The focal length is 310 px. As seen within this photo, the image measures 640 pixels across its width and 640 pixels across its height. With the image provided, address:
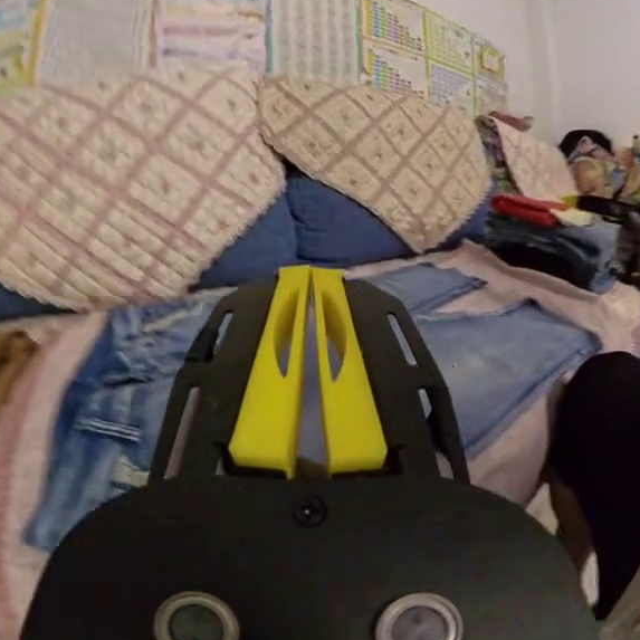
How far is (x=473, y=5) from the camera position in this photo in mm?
1760

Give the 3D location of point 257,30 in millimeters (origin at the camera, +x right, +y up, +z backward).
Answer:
(-353, 1612, -1258)

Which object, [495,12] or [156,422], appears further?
[495,12]

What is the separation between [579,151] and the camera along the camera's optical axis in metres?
2.25

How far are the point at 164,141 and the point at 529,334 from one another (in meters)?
1.28

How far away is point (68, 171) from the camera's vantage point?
736 millimetres

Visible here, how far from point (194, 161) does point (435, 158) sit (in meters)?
1.17

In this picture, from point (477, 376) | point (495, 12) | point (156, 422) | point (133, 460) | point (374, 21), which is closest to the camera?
point (133, 460)

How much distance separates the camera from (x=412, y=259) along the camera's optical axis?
55.71 inches

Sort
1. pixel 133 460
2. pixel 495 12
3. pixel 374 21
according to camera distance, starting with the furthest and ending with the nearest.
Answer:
1. pixel 495 12
2. pixel 374 21
3. pixel 133 460

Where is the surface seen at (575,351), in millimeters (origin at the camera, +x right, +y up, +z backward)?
(665, -108, -668)

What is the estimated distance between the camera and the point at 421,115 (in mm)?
1368

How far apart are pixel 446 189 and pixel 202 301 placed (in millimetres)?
1260

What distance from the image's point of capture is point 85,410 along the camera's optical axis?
0.44 meters

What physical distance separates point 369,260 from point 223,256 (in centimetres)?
62.9

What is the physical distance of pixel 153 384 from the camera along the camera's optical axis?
53.5 centimetres

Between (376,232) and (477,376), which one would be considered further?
(376,232)

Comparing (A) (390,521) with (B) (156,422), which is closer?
(A) (390,521)

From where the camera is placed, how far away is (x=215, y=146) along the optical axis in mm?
956

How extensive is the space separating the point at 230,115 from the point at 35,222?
31.22 inches

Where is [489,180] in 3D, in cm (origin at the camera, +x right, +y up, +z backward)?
(104.7, 81.1, -162.0)

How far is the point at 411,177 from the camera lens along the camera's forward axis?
4.318ft

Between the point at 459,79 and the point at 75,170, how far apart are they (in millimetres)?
2855
